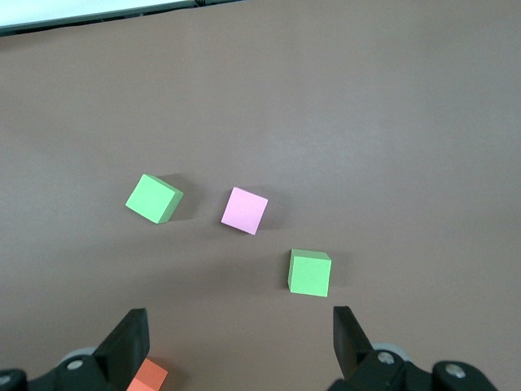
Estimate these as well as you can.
Q: In a list sorted by decreasing x-coordinate, would an object exactly at the image centre come before or after the green block at [155, 199]?
A: before
Q: Would shoving the green block at [155, 199] rightward bring it closer to the middle of the picture?
A: yes
